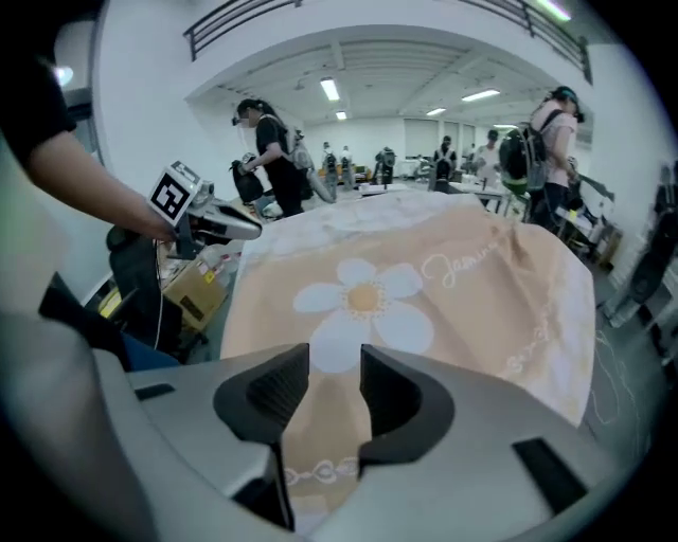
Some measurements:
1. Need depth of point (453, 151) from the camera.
2.12 m.
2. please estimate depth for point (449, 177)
2.43 m.
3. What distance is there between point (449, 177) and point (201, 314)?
4.20 m.
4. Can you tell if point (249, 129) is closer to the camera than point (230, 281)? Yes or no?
No.
